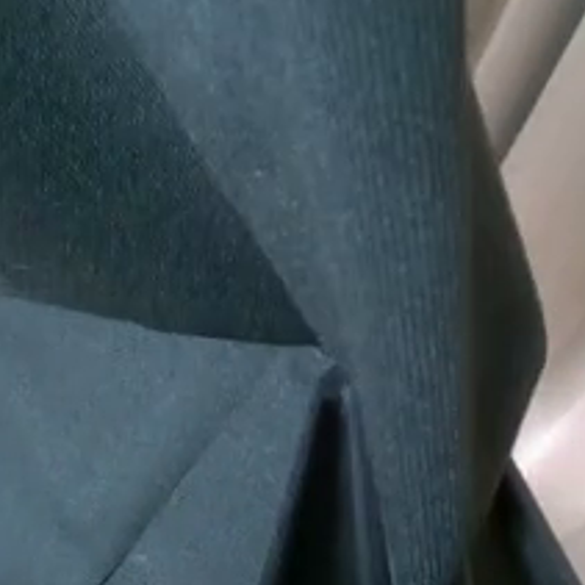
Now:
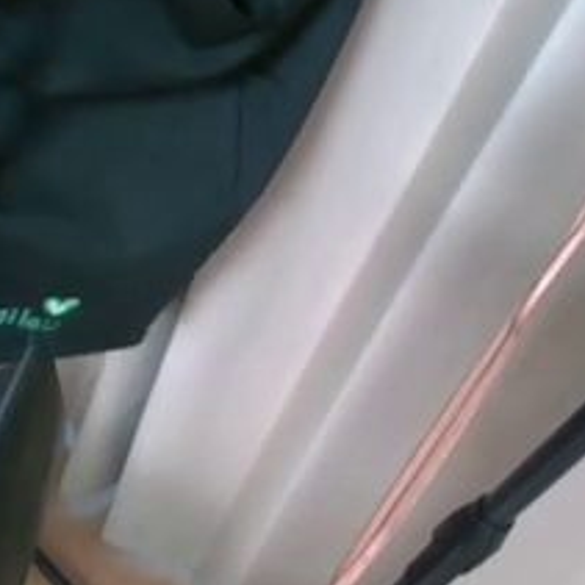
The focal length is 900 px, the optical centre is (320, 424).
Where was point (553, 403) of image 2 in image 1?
out of view
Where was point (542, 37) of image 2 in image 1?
out of view
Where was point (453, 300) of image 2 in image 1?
out of view
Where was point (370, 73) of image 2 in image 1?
out of view
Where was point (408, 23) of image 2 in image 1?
out of view
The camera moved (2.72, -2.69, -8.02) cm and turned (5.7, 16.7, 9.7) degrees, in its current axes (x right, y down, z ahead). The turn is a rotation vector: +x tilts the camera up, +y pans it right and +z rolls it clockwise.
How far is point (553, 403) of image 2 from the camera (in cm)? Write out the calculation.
In image 1: out of view, so can't triangulate
Depth ≈ 70.5 cm
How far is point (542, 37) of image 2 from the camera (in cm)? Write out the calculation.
In image 1: out of view, so can't triangulate
Depth ≈ 54.7 cm
